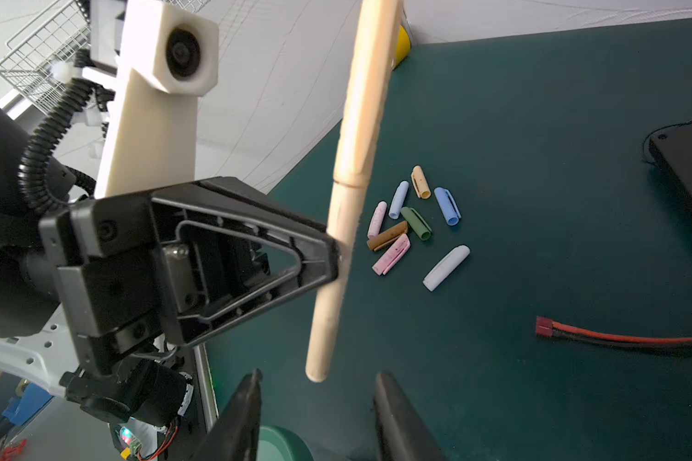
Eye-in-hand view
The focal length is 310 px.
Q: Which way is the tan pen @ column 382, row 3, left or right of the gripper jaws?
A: right
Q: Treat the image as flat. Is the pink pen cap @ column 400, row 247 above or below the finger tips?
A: Above
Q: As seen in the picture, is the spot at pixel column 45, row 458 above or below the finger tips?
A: Below
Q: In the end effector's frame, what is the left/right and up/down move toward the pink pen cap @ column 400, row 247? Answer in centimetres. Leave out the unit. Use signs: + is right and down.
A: [10.6, 12.0]
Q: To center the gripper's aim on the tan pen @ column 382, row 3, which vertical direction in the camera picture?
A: up
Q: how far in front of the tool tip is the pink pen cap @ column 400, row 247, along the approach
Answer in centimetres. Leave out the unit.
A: 26.1
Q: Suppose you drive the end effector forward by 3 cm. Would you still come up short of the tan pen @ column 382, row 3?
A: Yes
